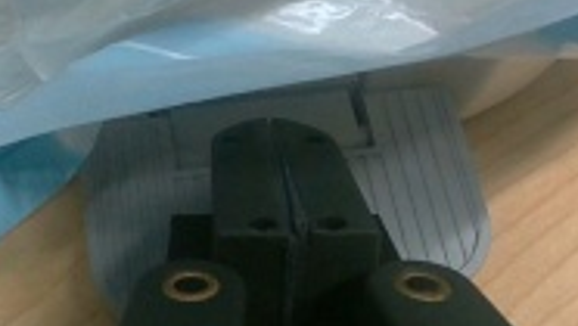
* **point (461,10) depth:** 8.8 centimeters
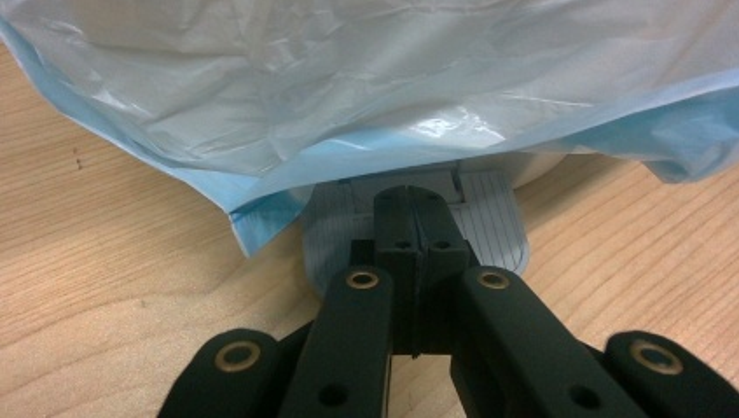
* **point (472,91) depth:** 8.3 centimeters
